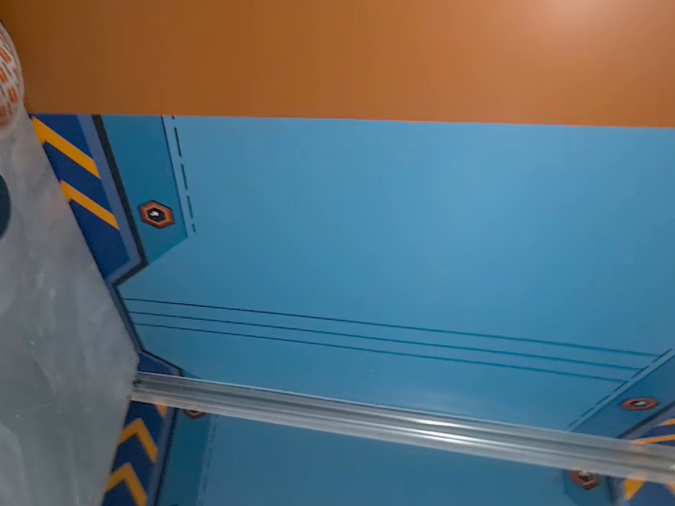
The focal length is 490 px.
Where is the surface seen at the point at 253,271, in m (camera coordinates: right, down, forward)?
(-0.113, 0.022, 0.634)

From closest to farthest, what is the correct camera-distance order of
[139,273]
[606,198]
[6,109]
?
[6,109], [606,198], [139,273]

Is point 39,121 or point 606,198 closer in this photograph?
point 39,121

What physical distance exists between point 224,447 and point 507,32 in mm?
741

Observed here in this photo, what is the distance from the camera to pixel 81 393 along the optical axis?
0.59 meters

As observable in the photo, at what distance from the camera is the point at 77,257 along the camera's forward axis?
0.56m

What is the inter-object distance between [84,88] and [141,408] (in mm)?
649

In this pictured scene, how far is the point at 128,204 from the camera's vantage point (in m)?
0.54

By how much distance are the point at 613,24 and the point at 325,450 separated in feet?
2.34

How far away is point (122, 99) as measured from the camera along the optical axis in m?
0.44

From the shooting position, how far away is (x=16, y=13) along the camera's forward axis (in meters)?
0.37

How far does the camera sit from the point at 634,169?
1.665ft

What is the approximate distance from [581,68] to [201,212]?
0.36 metres

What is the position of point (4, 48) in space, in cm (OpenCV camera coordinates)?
(-27.8, -16.5, 36.5)

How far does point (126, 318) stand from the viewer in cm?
74.0

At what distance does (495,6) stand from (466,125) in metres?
0.10

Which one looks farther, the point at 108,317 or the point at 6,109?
the point at 108,317

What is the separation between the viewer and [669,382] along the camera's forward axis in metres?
0.77

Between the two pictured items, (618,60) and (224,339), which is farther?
(224,339)

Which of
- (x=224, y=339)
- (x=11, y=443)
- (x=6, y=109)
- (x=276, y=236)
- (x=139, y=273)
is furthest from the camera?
(x=224, y=339)

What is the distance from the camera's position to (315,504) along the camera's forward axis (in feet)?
2.74

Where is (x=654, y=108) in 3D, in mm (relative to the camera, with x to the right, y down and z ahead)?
(228, -99, 461)

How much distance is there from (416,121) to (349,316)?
0.31 metres
